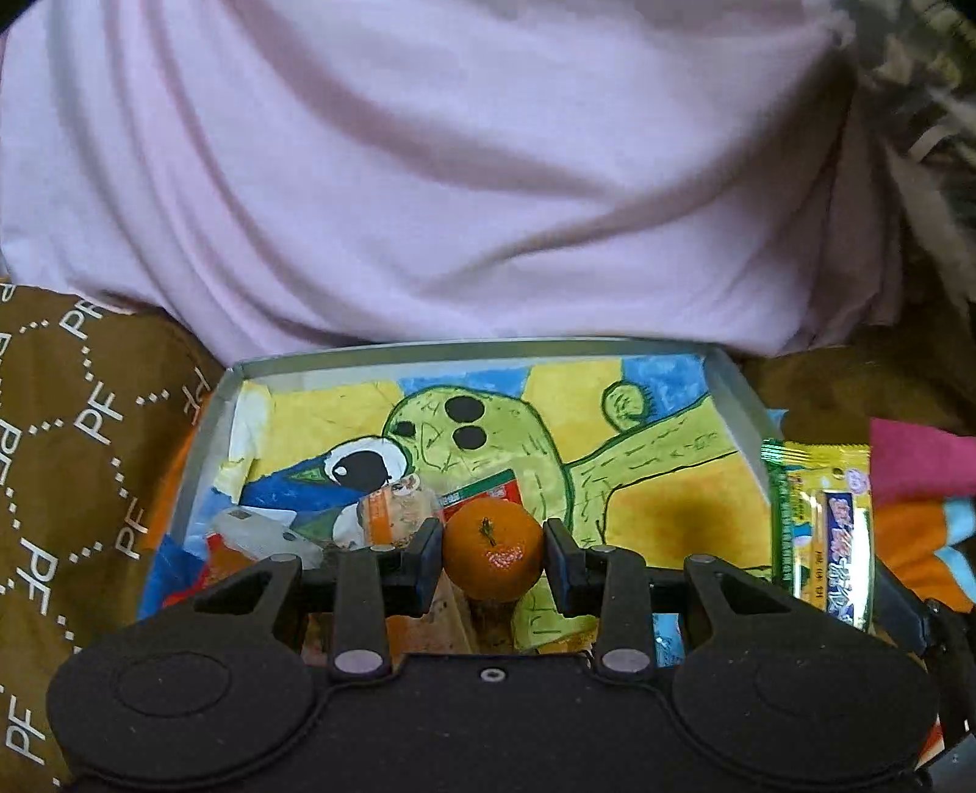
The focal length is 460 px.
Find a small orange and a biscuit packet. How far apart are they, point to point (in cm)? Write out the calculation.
Small orange: pixel (493, 540), depth ≈ 13.6 cm
Biscuit packet: pixel (818, 485), depth ≈ 14.3 cm
Gap in the image plane ≈ 12.6 cm
Depth gap = 14.3 − 13.6 = 0.7 cm
Straight-line distance = √(gap in the image plane² + depth gap²) = √(12.6² + 0.7²) = 12.6 cm
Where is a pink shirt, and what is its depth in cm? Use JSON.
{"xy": [286, 174], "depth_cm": 24.4}
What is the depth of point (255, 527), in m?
0.214
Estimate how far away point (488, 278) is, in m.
0.293
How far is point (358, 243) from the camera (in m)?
0.271
